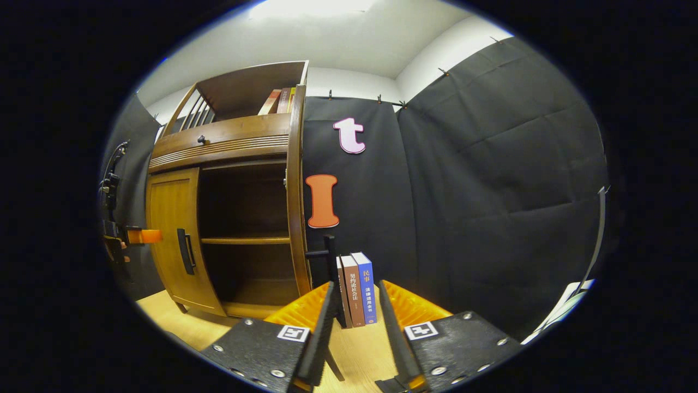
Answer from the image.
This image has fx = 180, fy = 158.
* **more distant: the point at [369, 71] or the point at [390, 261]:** point at [369, 71]
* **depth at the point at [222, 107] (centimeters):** 65
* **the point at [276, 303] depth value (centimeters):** 46
